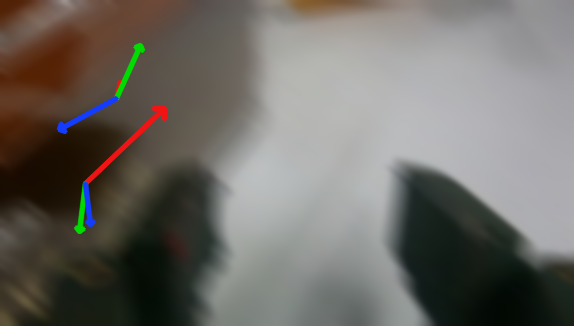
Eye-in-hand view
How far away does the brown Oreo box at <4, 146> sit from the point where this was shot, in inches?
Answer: 2.6
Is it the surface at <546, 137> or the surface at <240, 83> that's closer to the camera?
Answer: surface at <240, 83>
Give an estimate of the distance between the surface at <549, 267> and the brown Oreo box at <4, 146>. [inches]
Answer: 3.5
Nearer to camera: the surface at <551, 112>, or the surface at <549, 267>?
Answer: surface at <549, 267>
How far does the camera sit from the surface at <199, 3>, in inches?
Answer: 3.9
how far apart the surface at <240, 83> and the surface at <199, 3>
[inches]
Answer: 1.4
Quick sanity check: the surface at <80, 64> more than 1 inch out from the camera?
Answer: yes
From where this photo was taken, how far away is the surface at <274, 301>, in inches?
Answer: 4.5
